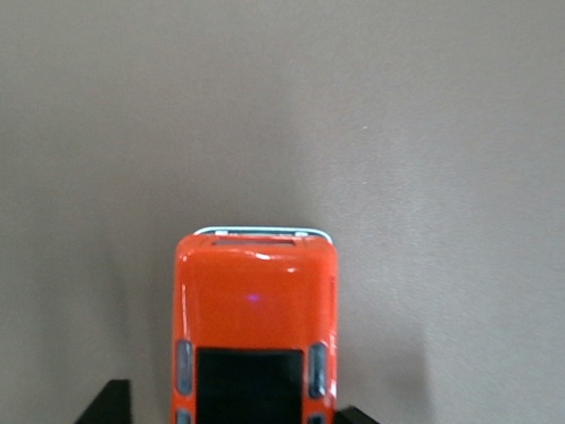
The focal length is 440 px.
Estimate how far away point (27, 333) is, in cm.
16.3
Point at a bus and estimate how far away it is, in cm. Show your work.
Position in the image: (255, 288)
Edge pixels: (172, 360), (335, 363)
Size in pixels = √((335 - 172)² + (363 - 360)²) = 163 px
Physical size ≈ 4.7 cm
Distance from the camera = focal length × physical size / size in pixels = 440 × 4.7 / 163 = 12.7 cm
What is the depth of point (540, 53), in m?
0.152
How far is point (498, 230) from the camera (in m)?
0.153
